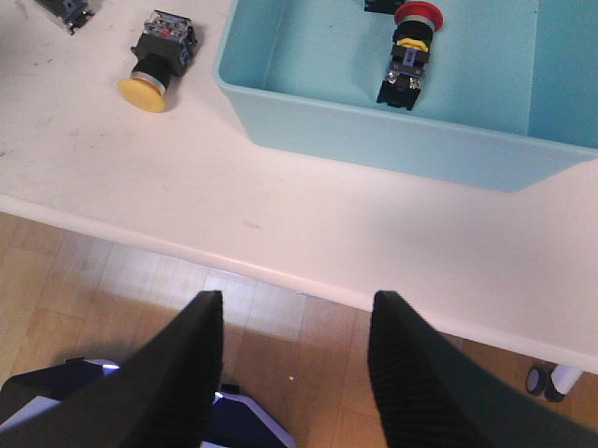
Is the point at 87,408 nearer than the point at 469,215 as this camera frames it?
Yes

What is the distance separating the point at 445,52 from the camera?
0.391m

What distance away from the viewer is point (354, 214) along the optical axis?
0.365m

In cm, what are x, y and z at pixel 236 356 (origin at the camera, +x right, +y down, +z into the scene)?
(-15.3, 37.0, 119.1)

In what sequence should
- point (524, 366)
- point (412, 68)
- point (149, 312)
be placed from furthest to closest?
point (524, 366) > point (149, 312) > point (412, 68)

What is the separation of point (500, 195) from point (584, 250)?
7.2cm

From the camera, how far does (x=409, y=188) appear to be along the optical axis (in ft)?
1.210

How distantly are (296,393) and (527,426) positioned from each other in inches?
47.04

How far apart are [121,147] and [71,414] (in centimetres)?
35.0

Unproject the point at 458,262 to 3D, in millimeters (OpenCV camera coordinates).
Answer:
(123, 38, 351)

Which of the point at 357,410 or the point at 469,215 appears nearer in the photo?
the point at 469,215

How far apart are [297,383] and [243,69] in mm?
1009

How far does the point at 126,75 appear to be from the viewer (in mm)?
402

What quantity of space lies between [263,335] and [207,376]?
45.13 inches

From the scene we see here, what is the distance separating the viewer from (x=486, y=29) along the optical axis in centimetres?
39.5

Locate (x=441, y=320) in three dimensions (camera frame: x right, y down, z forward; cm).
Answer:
(10.7, 7.9, 34.1)

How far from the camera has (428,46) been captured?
0.356 meters

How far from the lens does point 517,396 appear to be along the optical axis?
70 millimetres

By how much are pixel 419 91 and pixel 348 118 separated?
9.5cm

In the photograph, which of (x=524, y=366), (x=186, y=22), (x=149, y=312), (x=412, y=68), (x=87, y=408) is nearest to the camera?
(x=87, y=408)

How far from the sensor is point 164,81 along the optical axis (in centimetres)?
37.2

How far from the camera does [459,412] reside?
0.214 ft

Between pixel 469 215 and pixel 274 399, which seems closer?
pixel 469 215
